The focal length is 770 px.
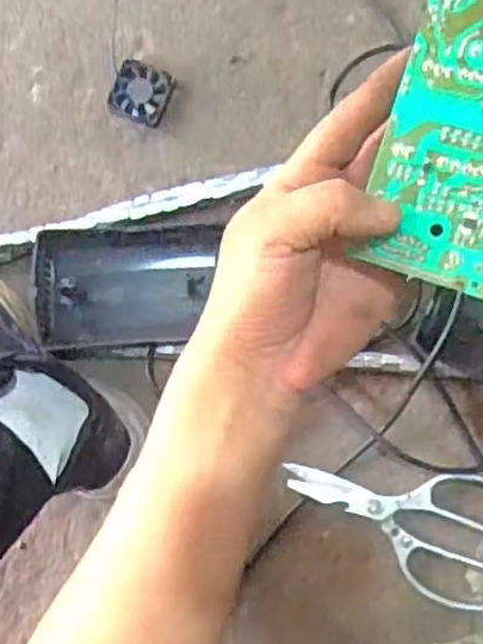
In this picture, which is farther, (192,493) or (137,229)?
(137,229)

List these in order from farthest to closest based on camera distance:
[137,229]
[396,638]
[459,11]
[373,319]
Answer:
[137,229], [396,638], [373,319], [459,11]

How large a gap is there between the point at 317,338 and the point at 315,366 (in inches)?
0.53

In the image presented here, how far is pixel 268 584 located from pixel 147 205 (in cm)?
33.7

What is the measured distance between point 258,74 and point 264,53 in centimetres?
2.0

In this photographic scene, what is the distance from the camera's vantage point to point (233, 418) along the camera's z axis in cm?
33.9

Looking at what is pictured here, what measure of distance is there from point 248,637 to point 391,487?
6.71 inches

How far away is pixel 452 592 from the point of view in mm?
605

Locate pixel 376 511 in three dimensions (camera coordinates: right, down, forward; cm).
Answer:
(11.0, 15.4, 61.4)

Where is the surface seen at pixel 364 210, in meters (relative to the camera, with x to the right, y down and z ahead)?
(0.050, -0.045, 0.311)

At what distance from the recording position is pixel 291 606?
61.8 centimetres

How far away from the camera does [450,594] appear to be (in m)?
0.604

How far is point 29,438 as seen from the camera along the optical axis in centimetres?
54.6

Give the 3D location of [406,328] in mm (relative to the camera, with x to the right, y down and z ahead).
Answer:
(137, 6, 637)

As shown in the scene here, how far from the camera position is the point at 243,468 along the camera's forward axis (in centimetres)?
34.1

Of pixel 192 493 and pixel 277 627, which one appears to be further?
pixel 277 627

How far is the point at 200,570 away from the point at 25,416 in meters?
0.266

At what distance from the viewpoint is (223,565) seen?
336mm

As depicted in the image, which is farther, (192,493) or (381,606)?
(381,606)

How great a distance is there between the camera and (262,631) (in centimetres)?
61.3

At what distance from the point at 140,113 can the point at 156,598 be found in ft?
1.601

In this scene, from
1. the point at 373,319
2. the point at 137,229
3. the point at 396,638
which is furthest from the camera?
the point at 137,229

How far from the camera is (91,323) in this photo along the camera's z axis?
66.6cm
